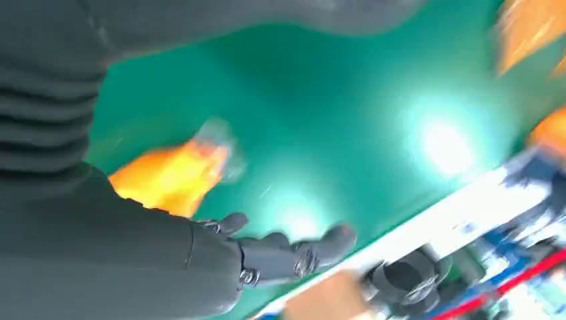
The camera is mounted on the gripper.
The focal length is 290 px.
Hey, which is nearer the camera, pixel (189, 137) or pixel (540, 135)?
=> pixel (189, 137)
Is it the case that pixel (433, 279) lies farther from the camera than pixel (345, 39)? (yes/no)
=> yes
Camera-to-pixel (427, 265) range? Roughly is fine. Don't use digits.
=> seven hundred eighty-three millimetres
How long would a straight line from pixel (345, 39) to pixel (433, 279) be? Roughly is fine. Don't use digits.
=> seven hundred thirty-eight millimetres
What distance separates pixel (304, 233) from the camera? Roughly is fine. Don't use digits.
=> five hundred forty-five millimetres
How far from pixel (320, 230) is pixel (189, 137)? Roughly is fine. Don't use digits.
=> three hundred thirty-five millimetres
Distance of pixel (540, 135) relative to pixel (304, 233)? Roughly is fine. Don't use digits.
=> five hundred eight millimetres
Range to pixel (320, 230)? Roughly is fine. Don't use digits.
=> five hundred fifty-six millimetres
